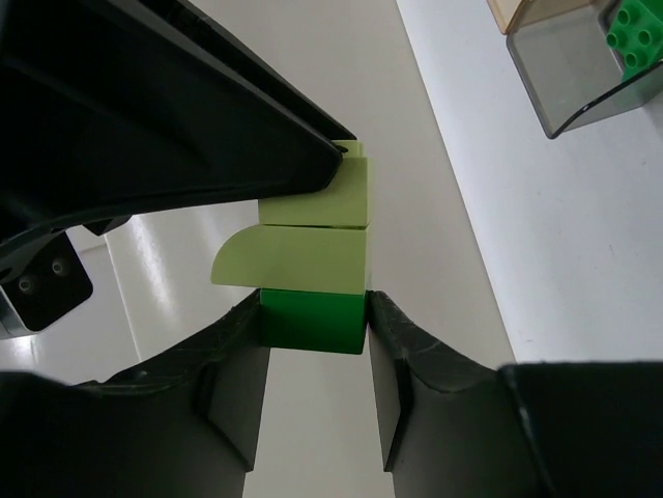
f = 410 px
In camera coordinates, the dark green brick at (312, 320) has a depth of 13 centimeters.
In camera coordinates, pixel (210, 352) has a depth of 9 centimeters.
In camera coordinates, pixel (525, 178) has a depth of 42 centimeters.
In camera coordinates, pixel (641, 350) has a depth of 33 centimeters.
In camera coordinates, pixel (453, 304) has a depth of 60 centimeters.
